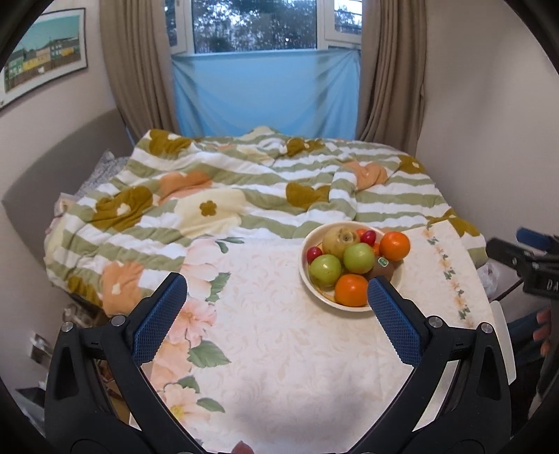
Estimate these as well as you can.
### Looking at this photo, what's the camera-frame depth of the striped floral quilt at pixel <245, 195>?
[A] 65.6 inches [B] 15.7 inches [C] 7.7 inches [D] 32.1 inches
D

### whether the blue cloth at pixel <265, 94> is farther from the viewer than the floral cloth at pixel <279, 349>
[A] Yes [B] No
A

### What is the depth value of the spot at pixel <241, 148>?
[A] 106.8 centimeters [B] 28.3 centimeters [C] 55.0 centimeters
A

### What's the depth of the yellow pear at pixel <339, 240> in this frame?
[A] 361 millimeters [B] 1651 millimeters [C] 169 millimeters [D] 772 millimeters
A

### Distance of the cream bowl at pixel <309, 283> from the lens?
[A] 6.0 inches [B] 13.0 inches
B

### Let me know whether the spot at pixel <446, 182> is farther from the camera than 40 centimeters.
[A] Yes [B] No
A

